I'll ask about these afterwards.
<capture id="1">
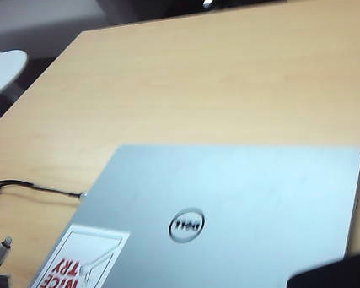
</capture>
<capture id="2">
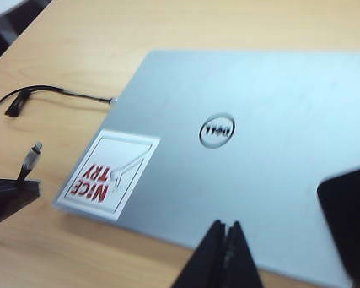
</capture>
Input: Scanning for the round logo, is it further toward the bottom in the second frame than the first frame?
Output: no
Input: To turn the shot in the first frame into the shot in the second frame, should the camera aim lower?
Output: yes
